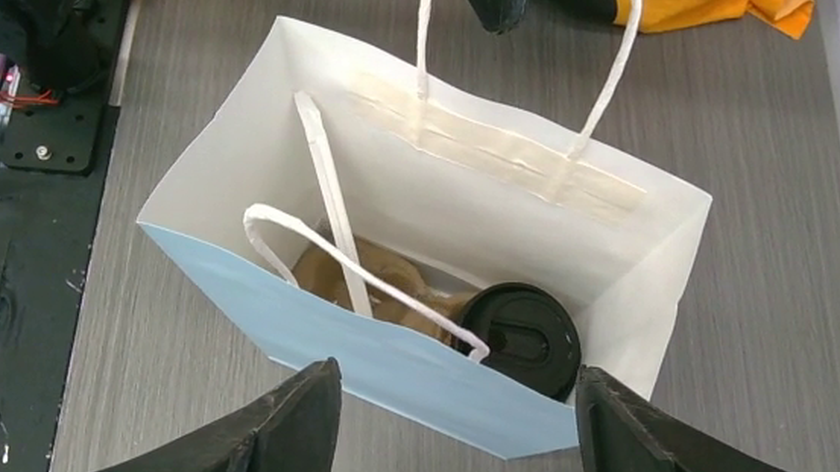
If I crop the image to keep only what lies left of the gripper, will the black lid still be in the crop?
No
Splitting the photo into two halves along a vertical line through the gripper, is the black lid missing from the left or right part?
Left
